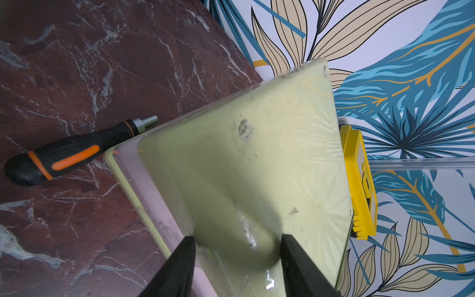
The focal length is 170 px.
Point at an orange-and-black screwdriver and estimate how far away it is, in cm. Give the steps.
Position in the image: (78, 154)
Edges: (77, 135), (87, 162)
Size in pixels = √((87 - 77)² + (162 - 135)²) = 29 px
Real size ≈ 3.1 cm
Depth = focal length × real size / size in pixels = 170 × 3.1 / 29 = 18.2 cm
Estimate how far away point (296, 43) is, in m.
0.391
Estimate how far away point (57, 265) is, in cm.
18.8
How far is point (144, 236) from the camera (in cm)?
25.0
